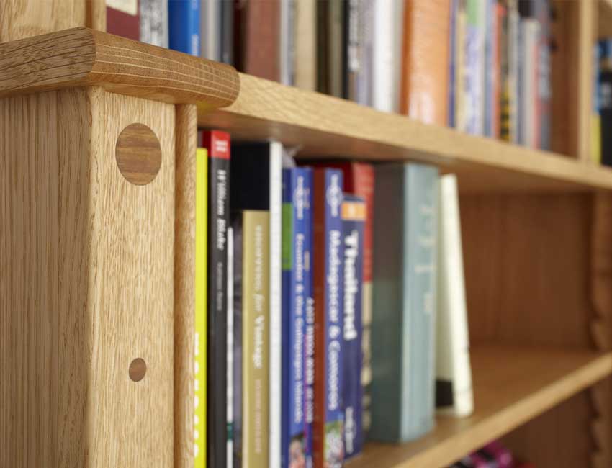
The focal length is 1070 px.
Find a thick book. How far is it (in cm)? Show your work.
Pixel: (403, 302)
Opposite edges: (401, 440), (407, 163)
Size in pixels = sqrt((407 - 401)**2 + (440 - 163)**2) = 277 px
True size ~ 21.0 cm
Depth = focal length * true size / size in pixels = 1070 * 21.0 / 277 = 81.1 cm
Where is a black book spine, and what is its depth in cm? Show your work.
Pixel: (217, 309)
Opposite edges: (217, 158), (217, 467)
Size in pixels = 467 - 158 = 309 px
True size ~ 17.7 cm
Depth = focal length * true size / size in pixels = 1070 * 17.7 / 309 = 61.3 cm
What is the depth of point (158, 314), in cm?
52.9
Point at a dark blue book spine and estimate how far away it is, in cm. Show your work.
Pixel: (335, 320)
Opposite edges: (333, 169), (335, 467)
Size in pixels = sqrt((335 - 333)**2 + (467 - 169)**2) = 298 px
True size ~ 20.2 cm
Depth = focal length * true size / size in pixels = 1070 * 20.2 / 298 = 72.5 cm
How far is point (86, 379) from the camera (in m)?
0.50
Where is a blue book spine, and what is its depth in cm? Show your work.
Pixel: (353, 322)
Opposite edges: (353, 196), (353, 456)
Size in pixels = 456 - 196 = 260 px
True size ~ 18.4 cm
Depth = focal length * true size / size in pixels = 1070 * 18.4 / 260 = 75.7 cm
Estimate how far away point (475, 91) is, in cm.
92.7
